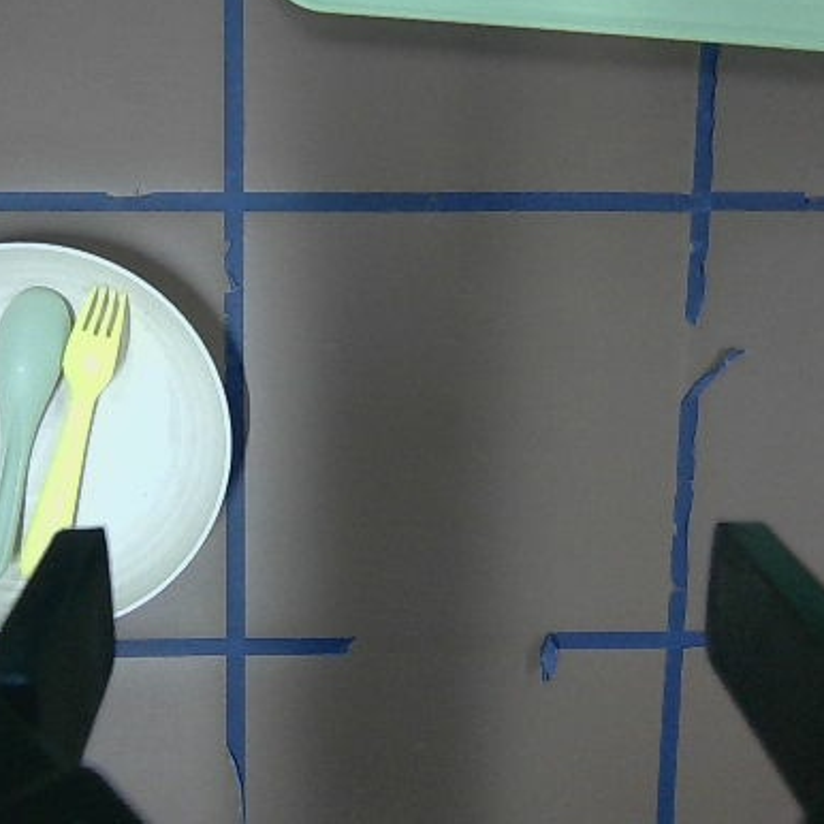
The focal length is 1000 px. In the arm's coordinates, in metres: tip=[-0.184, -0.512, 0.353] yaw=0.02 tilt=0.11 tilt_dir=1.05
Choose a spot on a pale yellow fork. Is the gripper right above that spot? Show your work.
Pale yellow fork: at (97, 334)
Going straight down, the gripper lands at: (334, 309)
Error right in the picture ≈ -0.116 m
Error up in the picture ≈ -0.009 m
Picture right, in the arm's axes = (cos(yaw), sin(yaw)) = (cos(0.02), sin(0.02)) = (1.000, 0.020)
Picture up, in the arm's axes = (-sin(yaw), cos(yaw)) = (-0.020, 1.000)
Move = error right * picture right + error up * picture up = -0.116 * (1.000, 0.020) + (-0.009) * (-0.020, 1.000) = (-0.116, -0.011) m
New position = tip + move = (-0.184, -0.512) + (-0.116, -0.011) = (-0.300, -0.523) m
Length of the move = sqrt((-0.116)^2 + (-0.011)^2) = 0.117 m
Lined up (within 0.02 m)? 0.117 >= 0.02, so no
